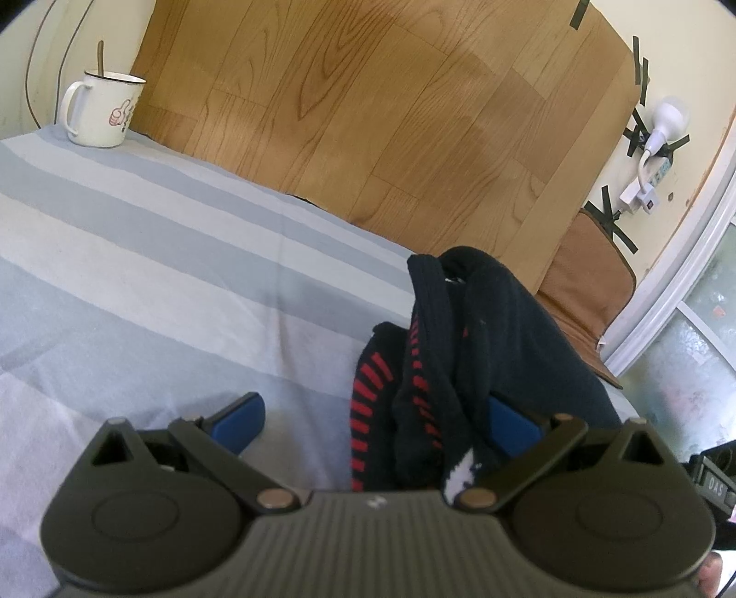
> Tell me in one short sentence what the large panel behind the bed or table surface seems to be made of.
It seems to be wood or a wood-look laminate.
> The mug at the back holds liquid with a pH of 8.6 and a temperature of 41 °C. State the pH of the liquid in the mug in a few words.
pH 8.6
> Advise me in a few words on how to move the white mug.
Keep it upright, grip the handle
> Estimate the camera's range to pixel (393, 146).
roughly 43.4 cm
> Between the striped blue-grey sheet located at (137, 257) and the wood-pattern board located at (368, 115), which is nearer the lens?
the striped blue-grey sheet
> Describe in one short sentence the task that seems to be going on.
The gripper seems to be picking up or folding a dark piece of fabric with red stripes.
